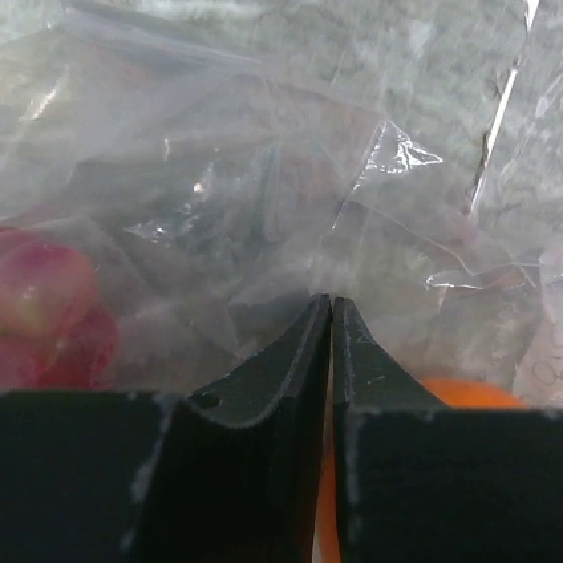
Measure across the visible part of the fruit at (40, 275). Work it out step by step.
Real size ≈ 2.2 cm
Edges: (40, 242), (40, 337)
Size in pixels = 337 − 242 = 95 px
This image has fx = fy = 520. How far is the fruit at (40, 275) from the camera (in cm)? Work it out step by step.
Distance from the camera = focal length × real size / size in pixels = 520 × 2.2 / 95 = 12.0 cm
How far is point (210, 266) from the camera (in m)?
0.14
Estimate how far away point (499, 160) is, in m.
0.17
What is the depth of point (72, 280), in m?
0.12
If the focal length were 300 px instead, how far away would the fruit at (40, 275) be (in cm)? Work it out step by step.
Distance from the camera = focal length × real size / size in pixels = 300 × 2.2 / 95 = 6.9 cm
